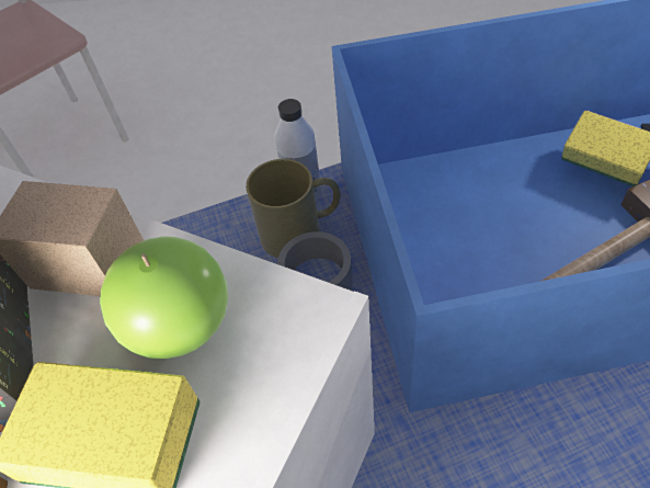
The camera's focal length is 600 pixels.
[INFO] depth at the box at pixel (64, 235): 42.0cm
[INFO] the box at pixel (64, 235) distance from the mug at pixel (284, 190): 44.8cm
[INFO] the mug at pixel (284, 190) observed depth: 84.4cm
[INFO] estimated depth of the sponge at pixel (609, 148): 81.6cm
